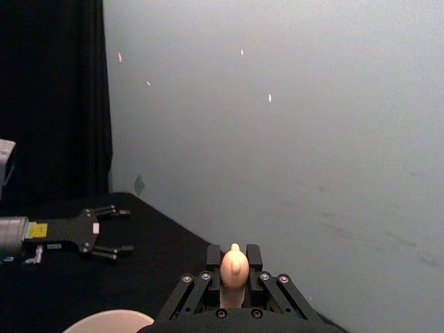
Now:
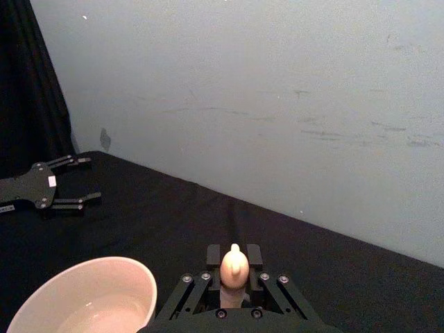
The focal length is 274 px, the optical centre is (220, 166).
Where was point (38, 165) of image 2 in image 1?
[87, 211]
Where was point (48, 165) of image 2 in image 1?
[95, 212]
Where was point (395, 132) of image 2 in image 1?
[407, 246]
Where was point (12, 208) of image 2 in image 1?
[60, 247]
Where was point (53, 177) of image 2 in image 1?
[97, 224]
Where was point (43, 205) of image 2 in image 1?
[85, 250]
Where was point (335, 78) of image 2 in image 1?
[356, 185]
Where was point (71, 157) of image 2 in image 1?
[114, 208]
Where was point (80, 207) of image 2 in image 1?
[115, 257]
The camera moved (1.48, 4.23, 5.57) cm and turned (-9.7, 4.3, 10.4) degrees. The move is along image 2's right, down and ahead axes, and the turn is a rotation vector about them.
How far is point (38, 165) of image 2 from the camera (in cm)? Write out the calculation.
Same point in image 1: (87, 211)
Lens distortion: small
Without the rotation = (87, 211) rotated by (9.7, -4.3, -10.4) degrees = (70, 191)
Parallax in x = 70 - 38 = 32 px
Pixels from centre = 70 - 220 = -150 px
Depth = (focal length · move right - pixels from centre · move ahead) / parallax = (274 · 1.48 - (-150) · 5.57) / 32 = (405.52 - (-835.5)) / 32 = 1241.02 / 32 = 38.8 cm
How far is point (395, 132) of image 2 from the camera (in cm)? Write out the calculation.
Same point in image 1: (407, 246)
Lens distortion: small
Without the rotation = (407, 246) rotated by (9.7, -4.3, -10.4) degrees = (381, 165)
Parallax in y = 165 - 132 = 33 px
Pixels from centre = 165 - 166 = -1 px
Depth = (focal length · move down - pixels from centre · move ahead) / parallax = (274 · 4.23 - (-1) · 5.57) / 33 = (1159.02 - (-5.57)) / 33 = 1164.59 / 33 = 35.3 cm
